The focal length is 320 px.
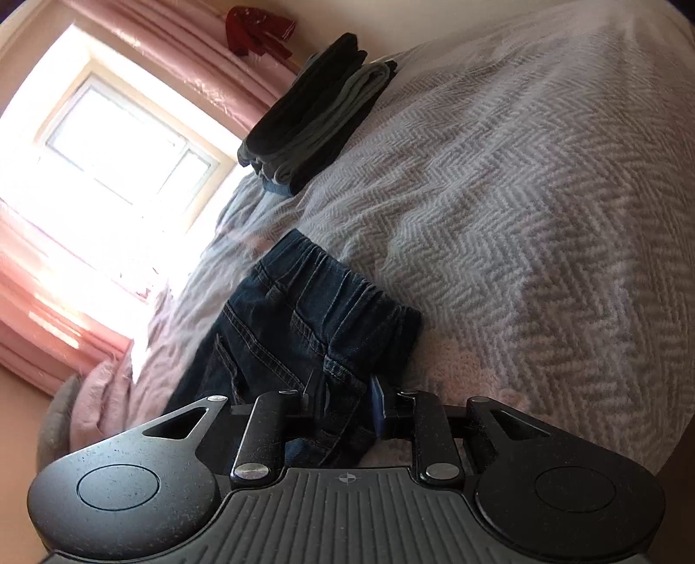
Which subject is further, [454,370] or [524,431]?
[454,370]

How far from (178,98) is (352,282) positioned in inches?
81.28

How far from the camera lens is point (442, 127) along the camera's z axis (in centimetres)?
25.1

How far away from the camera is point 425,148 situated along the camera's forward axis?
259mm

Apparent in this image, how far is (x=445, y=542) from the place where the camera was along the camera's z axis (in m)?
0.039

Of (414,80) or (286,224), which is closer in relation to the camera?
(414,80)

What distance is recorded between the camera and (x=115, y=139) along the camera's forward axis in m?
1.797

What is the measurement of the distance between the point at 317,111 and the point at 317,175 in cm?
11.9

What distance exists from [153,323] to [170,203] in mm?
1724

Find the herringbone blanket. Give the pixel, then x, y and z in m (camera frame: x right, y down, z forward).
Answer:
[521, 217], at (0.084, -0.040, 0.137)

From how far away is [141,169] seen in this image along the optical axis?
6.559ft

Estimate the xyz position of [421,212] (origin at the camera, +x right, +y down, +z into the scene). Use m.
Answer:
(0.054, -0.064, 0.224)

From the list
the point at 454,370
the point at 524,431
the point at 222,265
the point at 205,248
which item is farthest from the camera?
the point at 205,248

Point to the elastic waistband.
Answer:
[330, 300]

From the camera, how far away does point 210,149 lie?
2.233m

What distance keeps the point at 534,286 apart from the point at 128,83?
2914 mm

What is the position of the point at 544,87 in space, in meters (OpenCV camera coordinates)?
(0.134, -0.145, 0.153)

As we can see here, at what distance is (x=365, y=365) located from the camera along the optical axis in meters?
0.158

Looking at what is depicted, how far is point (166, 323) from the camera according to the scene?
0.862m
